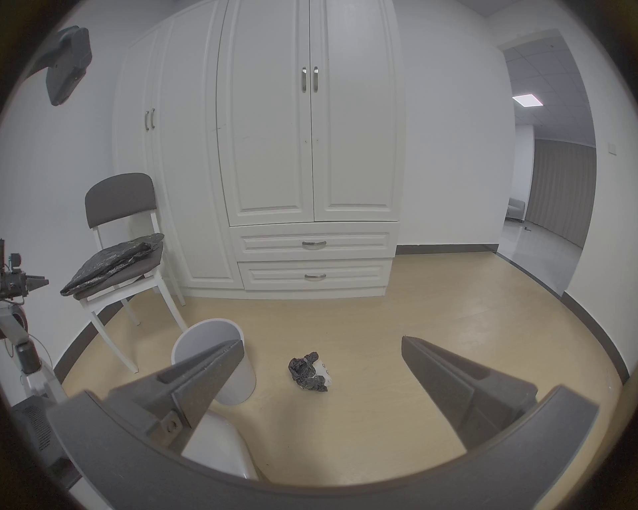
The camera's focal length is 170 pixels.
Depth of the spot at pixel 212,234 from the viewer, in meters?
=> 0.764m
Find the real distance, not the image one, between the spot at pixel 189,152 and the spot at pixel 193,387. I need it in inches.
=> 36.0in
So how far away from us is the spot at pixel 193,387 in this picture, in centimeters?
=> 4.6cm
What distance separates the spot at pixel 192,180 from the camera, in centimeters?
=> 64.2cm
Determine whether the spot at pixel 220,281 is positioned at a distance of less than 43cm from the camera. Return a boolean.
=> false
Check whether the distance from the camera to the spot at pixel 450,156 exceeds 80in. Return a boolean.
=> false
